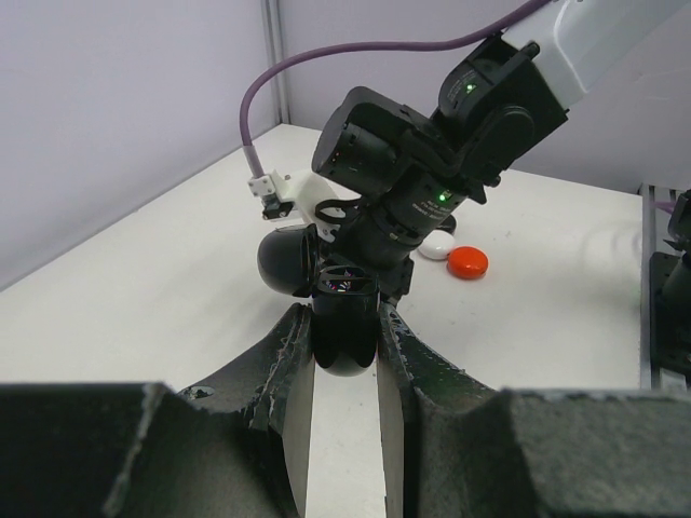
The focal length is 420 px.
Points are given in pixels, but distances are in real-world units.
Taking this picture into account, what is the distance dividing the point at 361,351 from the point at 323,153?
0.213m

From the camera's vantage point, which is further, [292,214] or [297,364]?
[292,214]

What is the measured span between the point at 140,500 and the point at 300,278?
0.303ft

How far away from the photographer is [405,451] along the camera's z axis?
0.069 meters

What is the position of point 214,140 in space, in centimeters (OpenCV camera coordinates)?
(-25.2, -23.5, 80.9)

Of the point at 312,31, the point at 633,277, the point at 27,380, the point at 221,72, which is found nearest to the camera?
the point at 27,380

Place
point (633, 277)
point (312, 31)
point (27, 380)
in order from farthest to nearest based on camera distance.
point (312, 31), point (633, 277), point (27, 380)

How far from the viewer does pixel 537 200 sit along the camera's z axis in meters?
0.664

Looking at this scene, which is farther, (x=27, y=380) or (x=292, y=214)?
(x=27, y=380)

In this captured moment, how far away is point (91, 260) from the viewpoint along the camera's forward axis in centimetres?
57.1

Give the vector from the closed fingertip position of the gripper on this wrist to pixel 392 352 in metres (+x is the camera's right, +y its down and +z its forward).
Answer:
(0.011, 0.003, -0.051)

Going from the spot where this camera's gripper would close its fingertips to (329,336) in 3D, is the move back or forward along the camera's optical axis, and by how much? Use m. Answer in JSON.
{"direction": "back", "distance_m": 0.025}

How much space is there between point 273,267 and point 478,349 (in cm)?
36.4

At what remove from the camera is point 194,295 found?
514 mm

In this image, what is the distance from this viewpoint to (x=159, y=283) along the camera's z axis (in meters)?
0.531

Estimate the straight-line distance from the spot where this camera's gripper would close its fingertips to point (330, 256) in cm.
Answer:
22.1

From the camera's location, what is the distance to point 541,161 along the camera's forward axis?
2.496 ft

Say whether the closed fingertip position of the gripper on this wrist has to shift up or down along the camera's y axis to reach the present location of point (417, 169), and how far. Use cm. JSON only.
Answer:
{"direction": "up", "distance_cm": 8.6}

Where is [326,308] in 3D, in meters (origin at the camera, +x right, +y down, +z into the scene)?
(-0.006, 0.013, 0.121)

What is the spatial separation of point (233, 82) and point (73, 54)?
305 millimetres

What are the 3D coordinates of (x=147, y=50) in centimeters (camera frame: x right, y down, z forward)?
(-30.2, -32.4, 63.7)

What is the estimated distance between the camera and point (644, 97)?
63.9 centimetres

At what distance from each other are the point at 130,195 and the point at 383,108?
0.544m

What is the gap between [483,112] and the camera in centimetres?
28.0

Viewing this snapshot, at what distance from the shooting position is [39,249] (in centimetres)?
57.9

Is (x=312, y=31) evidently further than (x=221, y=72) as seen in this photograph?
Yes

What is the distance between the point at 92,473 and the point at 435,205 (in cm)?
31.1
